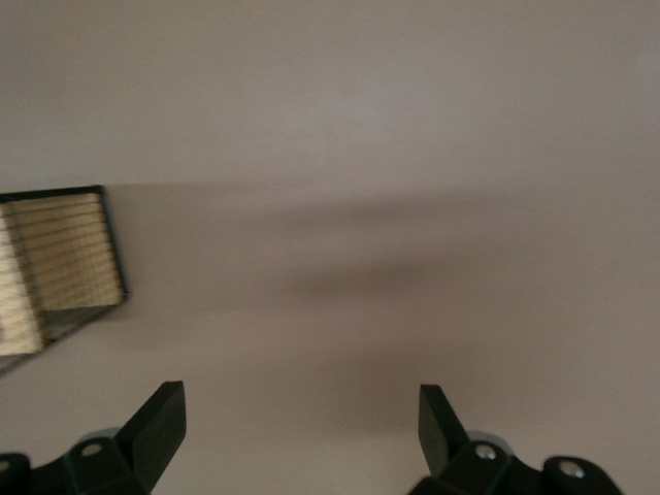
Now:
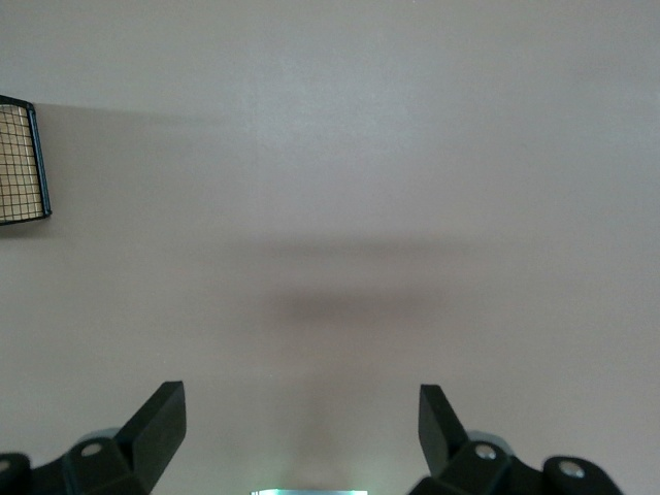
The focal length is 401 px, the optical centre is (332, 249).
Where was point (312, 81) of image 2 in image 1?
[394, 129]
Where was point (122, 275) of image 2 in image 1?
[207, 350]
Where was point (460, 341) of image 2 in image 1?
[578, 391]
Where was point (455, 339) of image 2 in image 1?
[571, 390]
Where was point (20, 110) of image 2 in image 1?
[93, 197]
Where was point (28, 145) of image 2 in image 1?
[104, 231]
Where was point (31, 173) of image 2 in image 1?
[109, 258]
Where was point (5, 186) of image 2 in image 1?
[88, 276]
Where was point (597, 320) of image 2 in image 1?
out of view
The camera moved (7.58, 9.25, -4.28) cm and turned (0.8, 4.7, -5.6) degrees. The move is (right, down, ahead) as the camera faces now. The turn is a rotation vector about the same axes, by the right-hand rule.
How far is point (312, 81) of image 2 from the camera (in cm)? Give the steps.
Same point in image 1: (394, 129)
Lens distortion: small
With the camera's turn undone = (394, 129) rotated by (-0.8, -4.7, 5.6) degrees = (371, 141)
Disparity in y = 141 - 81 = 60 px
Pixels from centre = 141 - 249 = -108 px
Depth = (focal length * move down - pixels from centre * move ahead) / disparity = (401 * 9.25 - (-108) * (-4.28)) / 60 = (3709.25 - 462.24) / 60 = 3247.01 / 60 = 54.1 cm
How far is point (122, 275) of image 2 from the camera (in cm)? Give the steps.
Same point in image 1: (207, 350)
Lens distortion: small
With the camera's turn undone = (207, 350) rotated by (-0.8, -4.7, 5.6) degrees = (159, 344)
Disparity in y = 344 - 275 = 69 px
Pixels from centre = 344 - 249 = 95 px
Depth = (focal length * move down - pixels from centre * move ahead) / disparity = (401 * 9.25 - 95 * (-4.28)) / 69 = (3709.25 - (-406.6)) / 69 = 4115.85 / 69 = 59.7 cm
